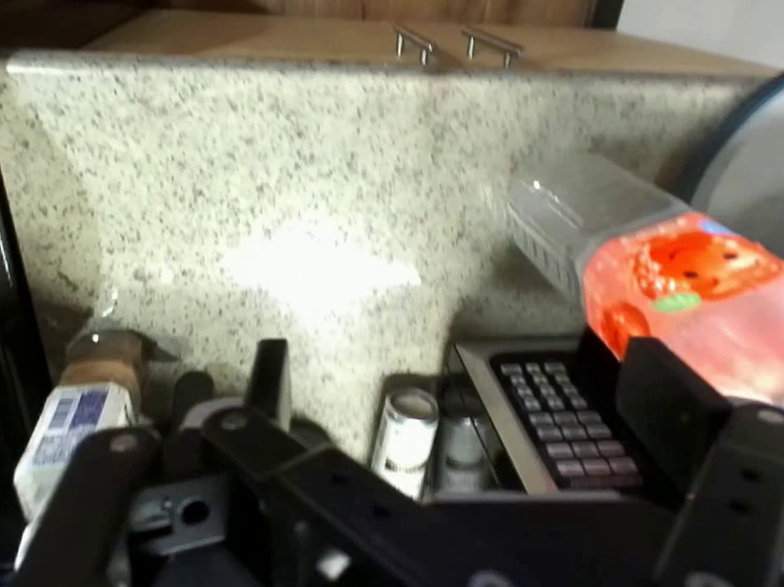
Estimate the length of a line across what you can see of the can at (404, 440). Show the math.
True span ≈ 5.5 cm
Endpoints: (377, 434), (432, 447)
Apparent span = sqrt((432 - 377)^2 + (447 - 434)^2) = 57 px
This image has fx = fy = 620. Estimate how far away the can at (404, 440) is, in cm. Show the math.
Depth = focal length * true span / apparent span = 620 * 5.5 / 57 = 59.8 cm
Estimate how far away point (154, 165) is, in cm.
45.5
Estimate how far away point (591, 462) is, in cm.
43.2
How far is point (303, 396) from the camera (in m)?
0.597
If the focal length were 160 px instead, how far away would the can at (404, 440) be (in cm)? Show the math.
Depth = focal length * true span / apparent span = 160 * 5.5 / 57 = 15.4 cm
